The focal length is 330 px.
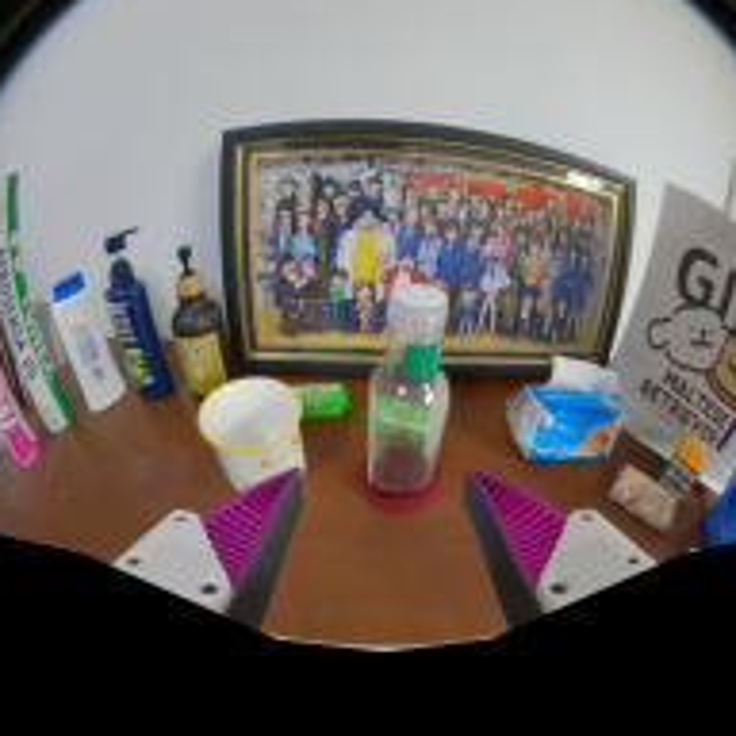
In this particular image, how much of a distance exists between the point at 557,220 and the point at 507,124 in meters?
0.160

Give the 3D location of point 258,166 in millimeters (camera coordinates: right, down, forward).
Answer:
(-145, -255, 357)

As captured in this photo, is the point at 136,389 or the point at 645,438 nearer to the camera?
the point at 645,438

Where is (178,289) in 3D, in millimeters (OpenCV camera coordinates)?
(-229, -90, 348)

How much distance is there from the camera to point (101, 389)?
14.66 inches

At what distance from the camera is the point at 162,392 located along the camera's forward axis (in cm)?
41.3

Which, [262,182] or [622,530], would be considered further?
[262,182]

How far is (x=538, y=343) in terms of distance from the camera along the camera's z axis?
46.0 centimetres

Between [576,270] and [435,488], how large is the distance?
369mm

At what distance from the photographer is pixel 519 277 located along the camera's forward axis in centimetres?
41.6

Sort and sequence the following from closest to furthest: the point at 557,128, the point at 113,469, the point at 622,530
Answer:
the point at 622,530 → the point at 113,469 → the point at 557,128

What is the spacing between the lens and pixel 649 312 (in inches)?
12.19

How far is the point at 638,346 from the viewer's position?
337 millimetres

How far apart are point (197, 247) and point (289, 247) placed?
0.182 metres

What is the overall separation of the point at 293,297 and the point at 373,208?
157 millimetres

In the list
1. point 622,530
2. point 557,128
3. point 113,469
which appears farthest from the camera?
point 557,128

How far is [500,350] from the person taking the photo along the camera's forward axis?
0.464 m

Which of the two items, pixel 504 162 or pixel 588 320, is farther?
pixel 588 320

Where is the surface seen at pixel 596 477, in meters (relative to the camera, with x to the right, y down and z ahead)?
(0.277, 0.140, 0.325)

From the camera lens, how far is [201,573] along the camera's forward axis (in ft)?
0.224

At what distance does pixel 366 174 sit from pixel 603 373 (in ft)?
1.255

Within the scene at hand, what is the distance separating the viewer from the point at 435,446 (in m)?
0.284

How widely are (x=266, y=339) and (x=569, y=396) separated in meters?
0.400
